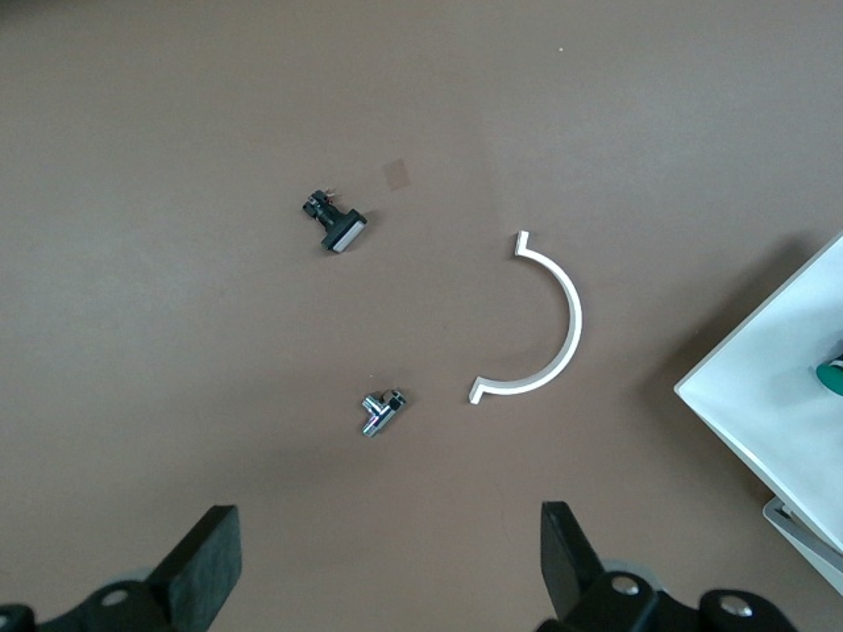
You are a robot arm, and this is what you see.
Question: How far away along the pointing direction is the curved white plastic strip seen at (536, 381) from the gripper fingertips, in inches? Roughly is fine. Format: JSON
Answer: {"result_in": 15}

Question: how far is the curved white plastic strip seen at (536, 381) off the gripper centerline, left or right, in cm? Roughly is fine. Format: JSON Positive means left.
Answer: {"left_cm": -13}

